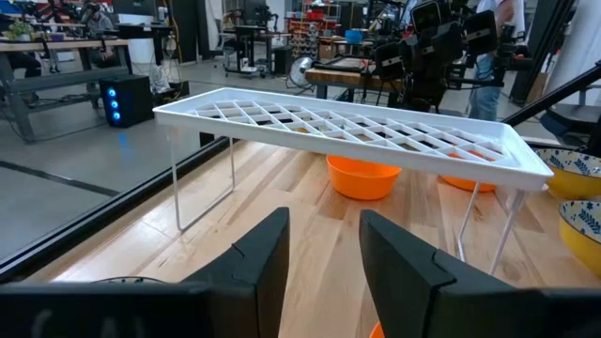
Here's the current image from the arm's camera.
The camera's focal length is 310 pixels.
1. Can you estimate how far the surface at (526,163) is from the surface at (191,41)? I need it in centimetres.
Just about 461.2 centimetres.
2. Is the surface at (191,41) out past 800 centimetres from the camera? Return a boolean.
false
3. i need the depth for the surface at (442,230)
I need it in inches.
16.0 inches.
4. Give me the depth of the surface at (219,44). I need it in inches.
Maybe 170.5 inches.
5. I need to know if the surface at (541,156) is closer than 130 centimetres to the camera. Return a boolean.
true
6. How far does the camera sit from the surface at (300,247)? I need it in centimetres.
Maybe 36.5 centimetres.
